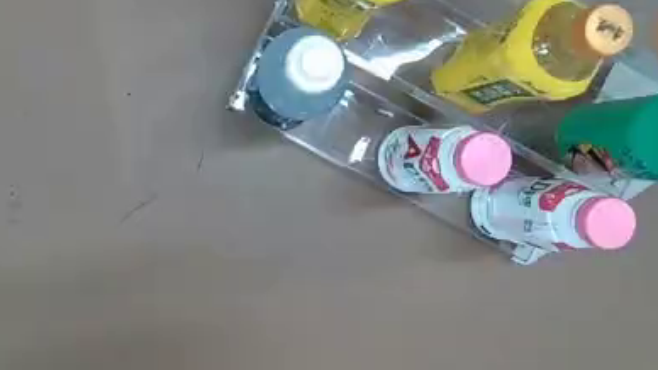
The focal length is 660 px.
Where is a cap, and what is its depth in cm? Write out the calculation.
Location: (606, 219)
Endpoints: (575, 223), (635, 223)
Span in the image = 635 − 575 = 60 px
True span ≈ 4.4 cm
Depth = focal length × true span ÷ span in the image = 660 × 4.4 ÷ 60 = 48.4 cm
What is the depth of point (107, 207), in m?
0.67
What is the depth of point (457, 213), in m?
0.69
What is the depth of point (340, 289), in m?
0.69
